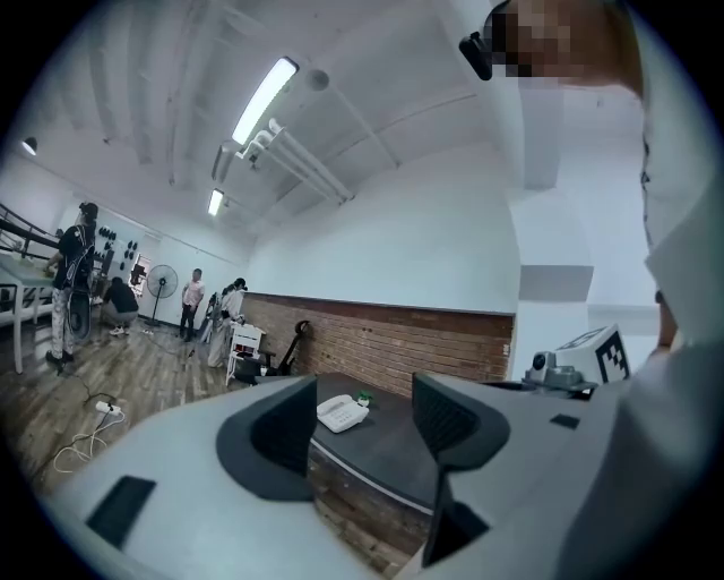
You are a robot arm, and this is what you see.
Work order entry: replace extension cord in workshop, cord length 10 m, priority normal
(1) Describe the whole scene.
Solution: A wide fisheye view shows a large indoor room with white walls, a low brick section and a wood-look floor. Two gripper jaws in the foreground point toward a dark tabletop with a white device on it, and several people are standing or crouching in the background on the left. A person in light clothing is close to the camera on the right.
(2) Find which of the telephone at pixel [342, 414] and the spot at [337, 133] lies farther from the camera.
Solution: spot at [337, 133]
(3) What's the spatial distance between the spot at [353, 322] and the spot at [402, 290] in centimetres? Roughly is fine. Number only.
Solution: 61
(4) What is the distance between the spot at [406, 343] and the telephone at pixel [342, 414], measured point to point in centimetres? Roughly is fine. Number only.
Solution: 74
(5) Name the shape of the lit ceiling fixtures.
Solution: Long rectangles
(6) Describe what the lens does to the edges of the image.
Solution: Strong fisheye distortion with dark, rounded corners
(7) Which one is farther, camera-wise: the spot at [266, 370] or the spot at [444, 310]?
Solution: spot at [266, 370]
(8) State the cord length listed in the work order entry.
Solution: 10 m
